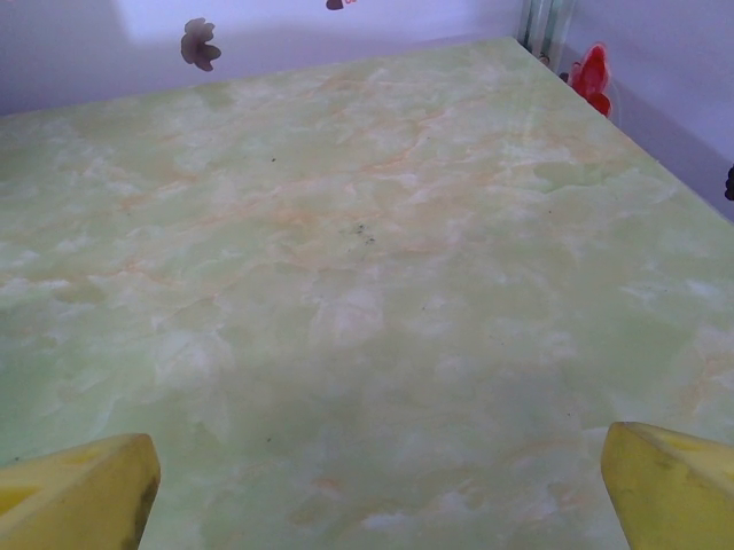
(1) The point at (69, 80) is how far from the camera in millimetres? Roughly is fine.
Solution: 373 millimetres, roughly.
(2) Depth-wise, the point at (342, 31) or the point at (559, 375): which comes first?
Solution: I'd say the point at (559, 375).
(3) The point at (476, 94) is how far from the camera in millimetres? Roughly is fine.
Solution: Maybe 338 millimetres.
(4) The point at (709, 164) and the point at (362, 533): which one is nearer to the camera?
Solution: The point at (362, 533) is the nearer one.
